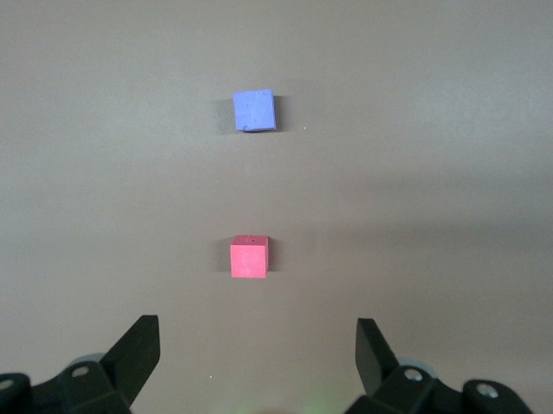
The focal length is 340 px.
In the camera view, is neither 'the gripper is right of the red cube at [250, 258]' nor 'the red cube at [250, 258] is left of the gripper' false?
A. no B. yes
B

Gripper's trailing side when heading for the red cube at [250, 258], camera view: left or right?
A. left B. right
B

